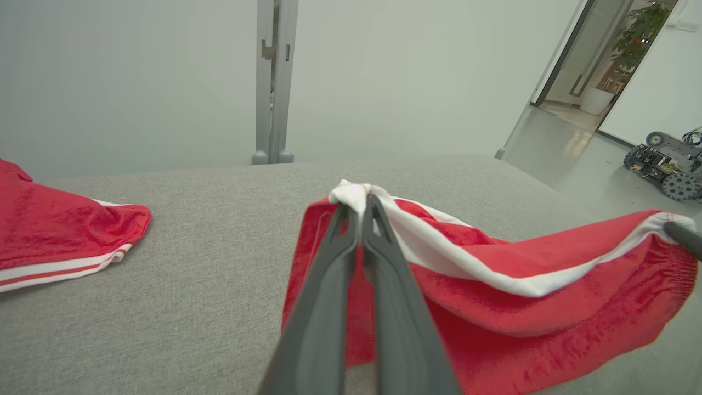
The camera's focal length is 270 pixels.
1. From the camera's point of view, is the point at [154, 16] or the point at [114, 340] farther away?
It's the point at [154, 16].
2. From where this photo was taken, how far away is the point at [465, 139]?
41.1 inches or so.
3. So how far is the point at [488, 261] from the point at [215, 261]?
About 8.6 inches, straight-line.
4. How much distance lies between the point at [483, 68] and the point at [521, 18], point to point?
It comes to 7.2 inches.
